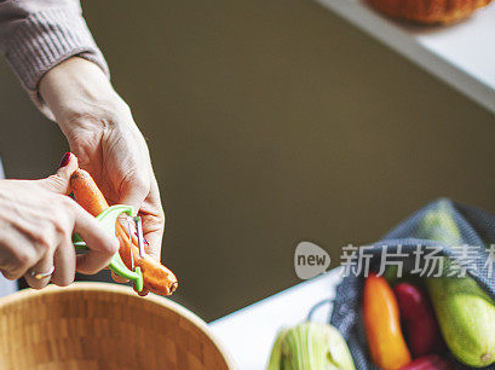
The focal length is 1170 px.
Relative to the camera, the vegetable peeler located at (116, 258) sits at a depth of 101cm.
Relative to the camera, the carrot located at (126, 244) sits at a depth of 104cm.
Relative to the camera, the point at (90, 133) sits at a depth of 114cm.
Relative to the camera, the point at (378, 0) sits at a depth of 145cm.
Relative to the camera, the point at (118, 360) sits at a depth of 116cm.
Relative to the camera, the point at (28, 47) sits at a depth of 118cm.
